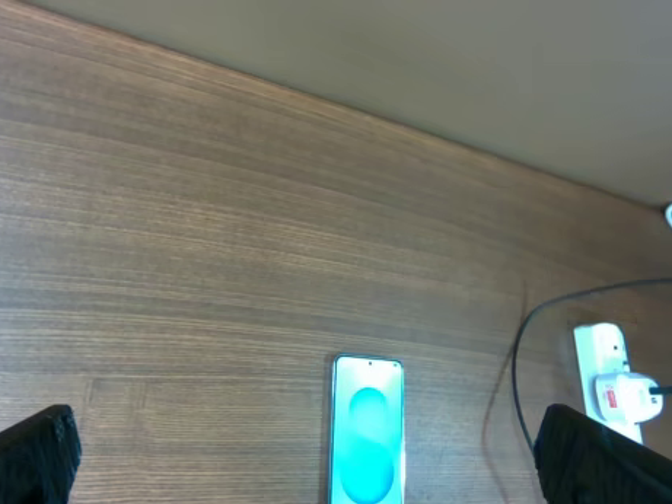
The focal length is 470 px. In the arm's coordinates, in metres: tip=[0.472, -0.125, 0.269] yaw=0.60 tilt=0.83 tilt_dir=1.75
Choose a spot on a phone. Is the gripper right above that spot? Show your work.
Phone: pixel (366, 408)
Spot straight below the gripper: (149, 408)
Error right in the picture ≈ 0.177 m
Error up in the picture ≈ 0.001 m
Picture right, in the arm's axes = (cos(yaw), sin(yaw)) = (cos(0.60), sin(0.60)) = (0.825, 0.565)
Picture up, in the arm's axes = (-sin(yaw), cos(yaw)) = (-0.565, 0.825)
Move = error right × picture right + error up × picture up = 0.177 × (0.825, 0.565) + 0.001 × (-0.565, 0.825) = (0.145, 0.101) m
New position = tip + move = (0.472, -0.125) + (0.145, 0.101) = (0.617, -0.024) m
Distance to move = √(0.145² + 0.101²) = 0.177 m
Lined up (within 0.02 m)? 0.177 ≥ 0.02, so no
